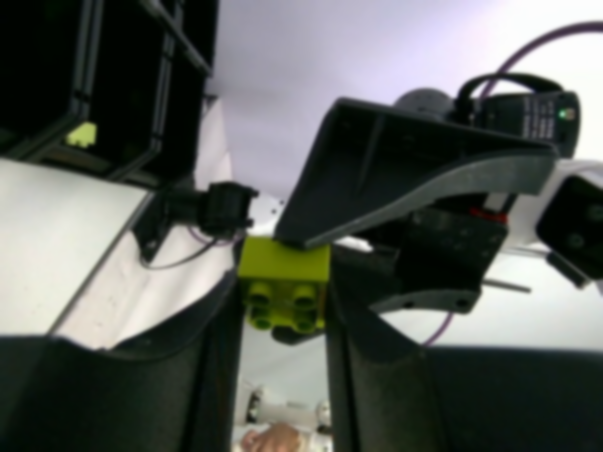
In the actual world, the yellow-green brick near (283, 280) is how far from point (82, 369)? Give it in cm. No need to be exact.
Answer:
Approximately 8 cm
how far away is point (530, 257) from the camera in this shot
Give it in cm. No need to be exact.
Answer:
Approximately 95 cm
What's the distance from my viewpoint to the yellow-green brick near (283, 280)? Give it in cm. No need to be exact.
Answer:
Approximately 12 cm
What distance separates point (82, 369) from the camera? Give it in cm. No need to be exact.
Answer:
Approximately 4 cm
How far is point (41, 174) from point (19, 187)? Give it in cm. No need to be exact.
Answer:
Approximately 3 cm
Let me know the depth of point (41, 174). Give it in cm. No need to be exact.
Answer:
Approximately 35 cm
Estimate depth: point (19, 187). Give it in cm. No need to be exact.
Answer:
Approximately 33 cm
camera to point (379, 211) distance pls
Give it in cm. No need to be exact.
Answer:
Approximately 14 cm
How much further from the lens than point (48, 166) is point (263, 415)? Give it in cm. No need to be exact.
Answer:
Approximately 85 cm
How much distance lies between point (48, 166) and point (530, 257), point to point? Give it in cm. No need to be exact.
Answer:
Approximately 105 cm
